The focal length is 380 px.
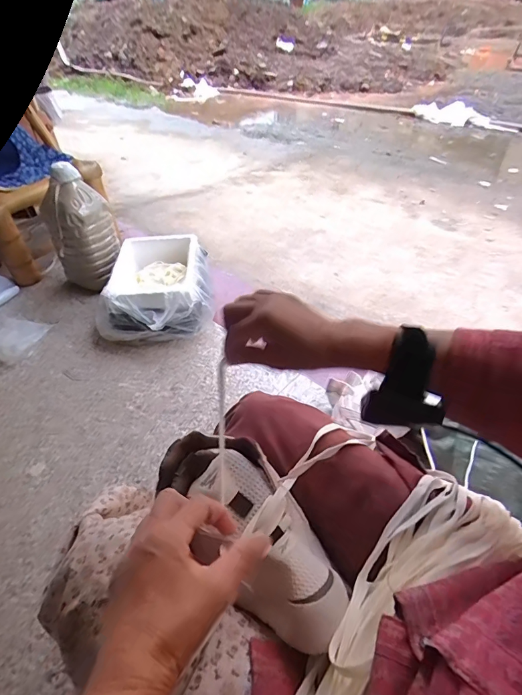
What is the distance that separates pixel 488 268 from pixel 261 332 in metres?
1.713

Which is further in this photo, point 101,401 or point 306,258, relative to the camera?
point 306,258

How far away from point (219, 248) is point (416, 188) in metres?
1.658

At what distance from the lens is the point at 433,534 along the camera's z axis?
1.102 ft

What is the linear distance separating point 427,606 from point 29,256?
5.117ft

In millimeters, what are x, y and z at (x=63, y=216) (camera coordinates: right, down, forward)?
(-615, -407, 1189)

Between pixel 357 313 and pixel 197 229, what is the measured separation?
0.901 metres

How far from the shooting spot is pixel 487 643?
184 millimetres

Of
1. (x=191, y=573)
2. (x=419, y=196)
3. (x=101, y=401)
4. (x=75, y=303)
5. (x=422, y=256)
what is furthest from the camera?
(x=419, y=196)

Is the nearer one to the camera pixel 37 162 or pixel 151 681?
pixel 151 681

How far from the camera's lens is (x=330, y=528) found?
374 millimetres

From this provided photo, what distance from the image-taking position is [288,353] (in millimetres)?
370

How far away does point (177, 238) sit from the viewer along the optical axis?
1.350 m

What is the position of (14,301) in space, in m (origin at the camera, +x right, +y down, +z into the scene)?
(-0.857, -0.162, 1.328)

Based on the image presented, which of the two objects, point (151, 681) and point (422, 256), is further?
point (422, 256)

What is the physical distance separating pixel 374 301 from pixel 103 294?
935 mm

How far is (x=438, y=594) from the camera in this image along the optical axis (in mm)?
277

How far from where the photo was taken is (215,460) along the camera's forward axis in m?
0.375

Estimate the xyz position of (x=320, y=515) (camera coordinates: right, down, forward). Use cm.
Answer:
(5.9, 16.7, 37.8)

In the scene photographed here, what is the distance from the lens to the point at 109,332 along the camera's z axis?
113.3cm

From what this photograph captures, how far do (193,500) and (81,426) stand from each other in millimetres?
776

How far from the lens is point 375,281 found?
1.508m

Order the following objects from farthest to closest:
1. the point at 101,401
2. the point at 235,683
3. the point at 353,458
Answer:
the point at 101,401 → the point at 353,458 → the point at 235,683
